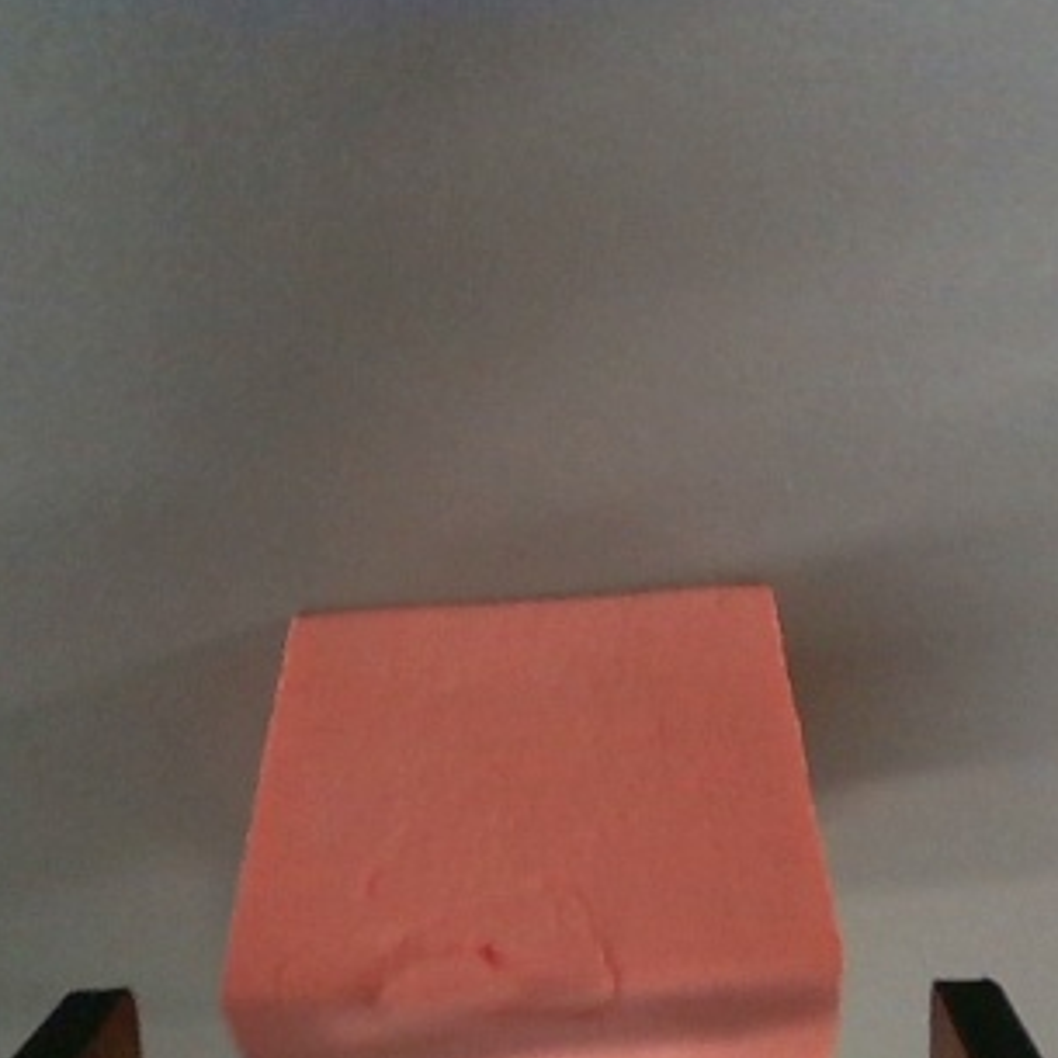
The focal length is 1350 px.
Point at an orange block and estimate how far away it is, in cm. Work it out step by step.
Location: (539, 920)
Opposite edges: (227, 958), (832, 918)
Size in the image = √((832 - 227)² + (958 - 918)²) = 606 px
Physical size ≈ 6.1 cm
Depth = focal length × physical size / size in the image = 1350 × 6.1 / 606 = 13.6 cm
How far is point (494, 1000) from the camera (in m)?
0.13
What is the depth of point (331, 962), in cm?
13.3
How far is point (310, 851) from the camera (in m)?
0.14
